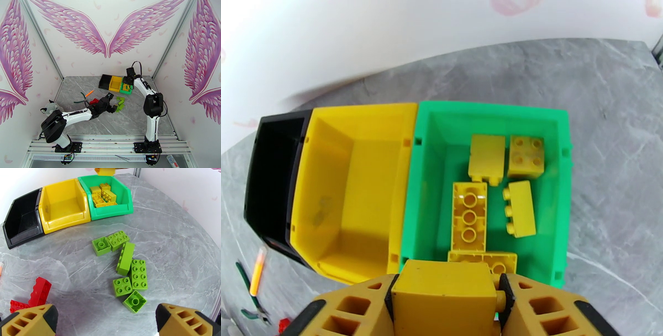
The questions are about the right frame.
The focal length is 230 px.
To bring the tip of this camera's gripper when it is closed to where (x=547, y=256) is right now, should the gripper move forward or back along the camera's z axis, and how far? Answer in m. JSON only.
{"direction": "forward", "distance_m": 0.069}

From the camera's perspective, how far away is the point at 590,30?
232 millimetres

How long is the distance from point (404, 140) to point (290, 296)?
32.2 centimetres

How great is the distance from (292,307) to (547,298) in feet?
1.250

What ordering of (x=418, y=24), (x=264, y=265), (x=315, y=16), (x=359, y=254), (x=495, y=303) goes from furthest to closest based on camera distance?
(x=264, y=265) > (x=359, y=254) > (x=418, y=24) > (x=315, y=16) > (x=495, y=303)

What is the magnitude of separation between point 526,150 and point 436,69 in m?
0.162

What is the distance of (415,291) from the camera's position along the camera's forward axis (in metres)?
0.069

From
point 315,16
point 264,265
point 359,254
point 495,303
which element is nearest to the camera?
point 495,303

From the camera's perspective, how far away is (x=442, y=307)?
0.068 metres

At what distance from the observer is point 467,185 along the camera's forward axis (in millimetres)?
201

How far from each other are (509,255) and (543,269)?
38 mm

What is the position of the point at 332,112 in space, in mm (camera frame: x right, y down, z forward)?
(-112, -55, 201)

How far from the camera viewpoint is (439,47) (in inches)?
10.52

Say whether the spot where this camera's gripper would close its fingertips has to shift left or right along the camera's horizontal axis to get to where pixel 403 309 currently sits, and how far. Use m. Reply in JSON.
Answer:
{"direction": "left", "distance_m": 0.018}

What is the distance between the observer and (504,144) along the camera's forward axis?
20.7cm

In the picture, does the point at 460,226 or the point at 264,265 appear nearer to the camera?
the point at 460,226

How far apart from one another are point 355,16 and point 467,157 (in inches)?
7.85

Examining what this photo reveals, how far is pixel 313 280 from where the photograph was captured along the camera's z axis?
9.95 inches

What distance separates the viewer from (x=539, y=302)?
0.069 m

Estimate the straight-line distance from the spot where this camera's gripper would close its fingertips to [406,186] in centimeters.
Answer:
9.5

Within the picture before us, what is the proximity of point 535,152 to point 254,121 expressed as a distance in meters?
0.469

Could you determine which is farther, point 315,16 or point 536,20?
point 536,20

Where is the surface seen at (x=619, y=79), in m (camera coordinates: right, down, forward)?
(0.232, -0.121, 0.230)

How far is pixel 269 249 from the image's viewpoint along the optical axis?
10.95 inches

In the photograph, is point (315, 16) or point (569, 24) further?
point (569, 24)

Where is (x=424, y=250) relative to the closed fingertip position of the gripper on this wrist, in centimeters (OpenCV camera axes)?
(-2.2, 1.8, 9.5)

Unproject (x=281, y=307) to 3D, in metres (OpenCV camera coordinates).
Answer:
(-0.284, 0.236, 0.254)
